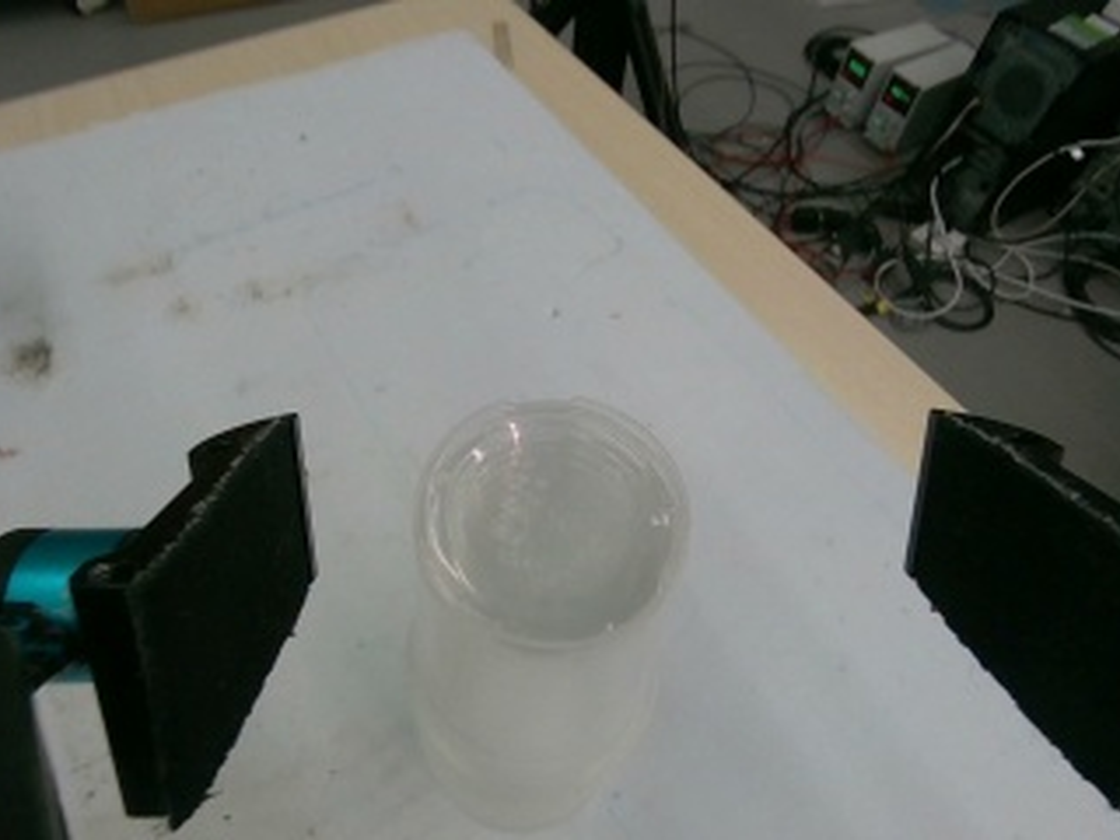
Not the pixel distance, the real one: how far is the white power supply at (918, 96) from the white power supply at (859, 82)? about 5.6 inches
